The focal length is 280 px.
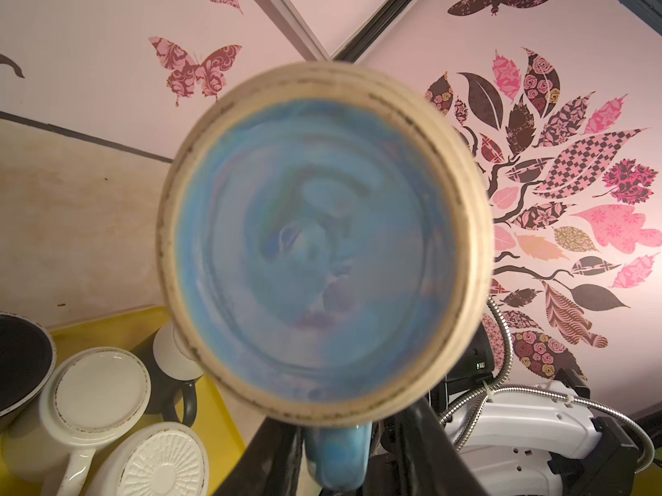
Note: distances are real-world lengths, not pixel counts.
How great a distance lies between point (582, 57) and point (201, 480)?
3.026 ft

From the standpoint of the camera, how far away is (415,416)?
0.08m

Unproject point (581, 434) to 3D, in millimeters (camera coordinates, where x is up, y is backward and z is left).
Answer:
(-186, -287, -268)

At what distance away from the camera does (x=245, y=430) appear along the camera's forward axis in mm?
439

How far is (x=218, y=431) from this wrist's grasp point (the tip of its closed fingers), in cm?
39.7

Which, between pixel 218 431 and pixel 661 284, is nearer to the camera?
pixel 218 431

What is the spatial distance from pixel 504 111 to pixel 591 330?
1.590ft

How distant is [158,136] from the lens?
662mm

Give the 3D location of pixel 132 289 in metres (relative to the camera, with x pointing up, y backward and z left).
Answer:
(-0.056, -0.437, 0.295)

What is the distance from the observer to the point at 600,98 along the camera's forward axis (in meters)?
0.53

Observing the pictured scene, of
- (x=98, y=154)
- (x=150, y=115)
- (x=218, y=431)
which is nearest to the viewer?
(x=218, y=431)

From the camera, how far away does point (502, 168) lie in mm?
618

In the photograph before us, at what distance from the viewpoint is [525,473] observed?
1.086 ft

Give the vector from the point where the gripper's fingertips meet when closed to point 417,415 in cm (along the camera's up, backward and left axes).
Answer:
(0.4, 1.9, -1.9)

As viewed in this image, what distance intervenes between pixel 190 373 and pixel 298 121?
0.35 m

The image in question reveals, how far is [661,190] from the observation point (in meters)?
0.50

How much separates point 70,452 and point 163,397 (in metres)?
0.10

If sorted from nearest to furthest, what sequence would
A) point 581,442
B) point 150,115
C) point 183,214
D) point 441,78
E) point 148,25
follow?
point 183,214
point 581,442
point 148,25
point 150,115
point 441,78

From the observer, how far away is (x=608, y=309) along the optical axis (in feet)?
1.78

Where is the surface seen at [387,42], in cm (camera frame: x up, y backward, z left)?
(52.4, -72.6, -15.5)

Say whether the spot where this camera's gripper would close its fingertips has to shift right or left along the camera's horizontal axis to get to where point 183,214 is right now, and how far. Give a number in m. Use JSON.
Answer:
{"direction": "left", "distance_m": 0.041}

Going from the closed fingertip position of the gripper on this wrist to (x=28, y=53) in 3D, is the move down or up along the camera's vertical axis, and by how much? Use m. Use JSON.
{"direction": "up", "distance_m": 0.325}

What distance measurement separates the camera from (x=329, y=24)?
0.65 meters

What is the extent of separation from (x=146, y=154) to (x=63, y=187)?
0.24 m

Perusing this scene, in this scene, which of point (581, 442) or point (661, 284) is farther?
point (661, 284)

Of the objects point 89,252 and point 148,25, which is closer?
point 89,252

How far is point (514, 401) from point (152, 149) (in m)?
0.82
